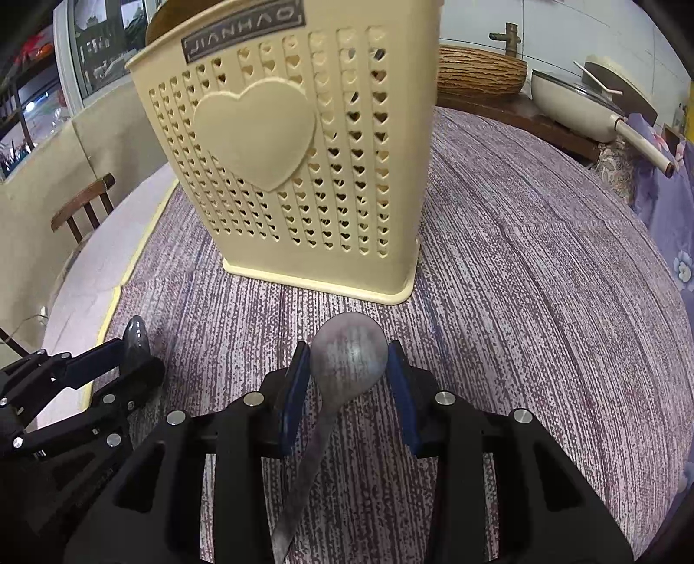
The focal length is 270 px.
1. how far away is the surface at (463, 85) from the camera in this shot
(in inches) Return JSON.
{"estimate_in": 19.1}
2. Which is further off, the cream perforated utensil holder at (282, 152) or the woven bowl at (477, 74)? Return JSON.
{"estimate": "woven bowl"}
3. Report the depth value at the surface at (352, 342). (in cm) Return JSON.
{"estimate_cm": 11.7}
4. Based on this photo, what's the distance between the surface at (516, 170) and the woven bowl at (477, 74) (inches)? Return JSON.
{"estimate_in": 16.8}
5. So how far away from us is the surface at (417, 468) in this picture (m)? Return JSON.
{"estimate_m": 0.092}
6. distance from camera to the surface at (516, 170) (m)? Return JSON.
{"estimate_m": 0.246}
